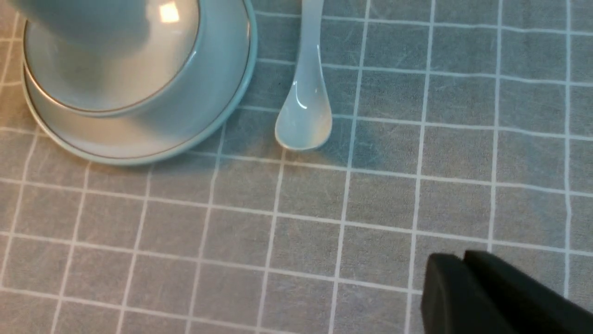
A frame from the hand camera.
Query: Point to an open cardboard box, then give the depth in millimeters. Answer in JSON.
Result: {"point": null, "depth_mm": null}
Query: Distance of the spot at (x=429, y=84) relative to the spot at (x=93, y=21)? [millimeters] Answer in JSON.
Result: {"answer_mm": 223}
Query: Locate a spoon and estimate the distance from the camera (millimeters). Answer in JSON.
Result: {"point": [305, 107], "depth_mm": 296}
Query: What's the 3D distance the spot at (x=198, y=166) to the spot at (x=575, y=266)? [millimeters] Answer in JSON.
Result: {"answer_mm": 263}
